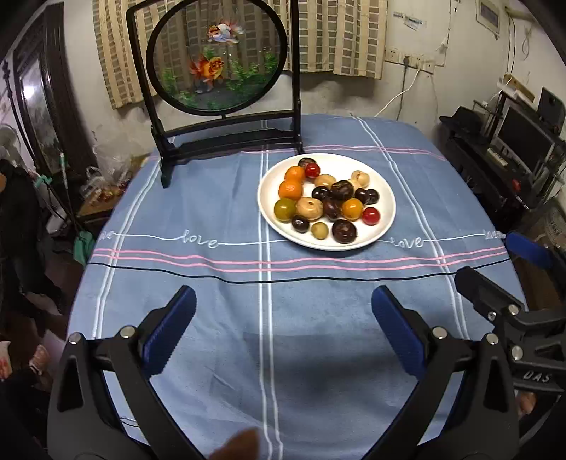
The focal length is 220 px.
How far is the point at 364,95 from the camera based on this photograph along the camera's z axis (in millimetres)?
977

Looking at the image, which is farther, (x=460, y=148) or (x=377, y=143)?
(x=460, y=148)

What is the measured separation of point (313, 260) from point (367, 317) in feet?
0.40

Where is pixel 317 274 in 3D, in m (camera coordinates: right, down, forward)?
(0.053, 0.075, 0.320)

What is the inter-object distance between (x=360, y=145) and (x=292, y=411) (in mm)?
582

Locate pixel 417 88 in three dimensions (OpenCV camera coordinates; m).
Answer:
(0.783, -0.786, 0.889)

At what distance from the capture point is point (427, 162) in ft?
1.55

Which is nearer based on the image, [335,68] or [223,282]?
[223,282]

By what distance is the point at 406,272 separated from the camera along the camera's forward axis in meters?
0.30

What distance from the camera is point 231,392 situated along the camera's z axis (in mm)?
206

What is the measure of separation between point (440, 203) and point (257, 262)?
0.40 m

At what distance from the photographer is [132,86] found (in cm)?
74.6

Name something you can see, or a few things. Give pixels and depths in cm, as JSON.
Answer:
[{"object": "fruits", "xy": [329, 198], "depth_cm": 36.2}, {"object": "framed fish screen", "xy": [216, 56], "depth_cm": 33.6}, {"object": "plate", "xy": [269, 212], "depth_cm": 37.6}]

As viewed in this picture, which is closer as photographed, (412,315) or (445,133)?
(412,315)

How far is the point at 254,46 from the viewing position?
0.33m

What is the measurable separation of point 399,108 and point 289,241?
1.13 metres

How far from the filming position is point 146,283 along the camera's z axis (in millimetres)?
304

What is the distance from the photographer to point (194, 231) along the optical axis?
374 millimetres
